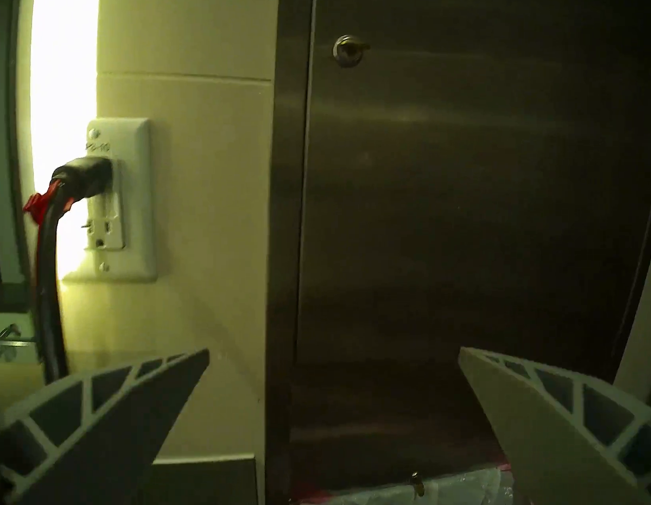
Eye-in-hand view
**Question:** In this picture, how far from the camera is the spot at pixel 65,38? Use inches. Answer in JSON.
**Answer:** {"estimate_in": 9.2}

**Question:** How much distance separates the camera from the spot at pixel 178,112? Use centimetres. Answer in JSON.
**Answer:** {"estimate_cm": 26.4}

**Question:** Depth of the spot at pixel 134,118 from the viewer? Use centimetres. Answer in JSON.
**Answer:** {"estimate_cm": 25.8}

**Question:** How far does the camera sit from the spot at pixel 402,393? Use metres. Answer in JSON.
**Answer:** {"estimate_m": 0.384}

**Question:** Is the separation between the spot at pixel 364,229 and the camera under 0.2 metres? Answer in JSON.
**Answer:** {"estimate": false}

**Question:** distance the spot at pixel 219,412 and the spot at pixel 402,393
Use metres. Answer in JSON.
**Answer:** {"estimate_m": 0.180}

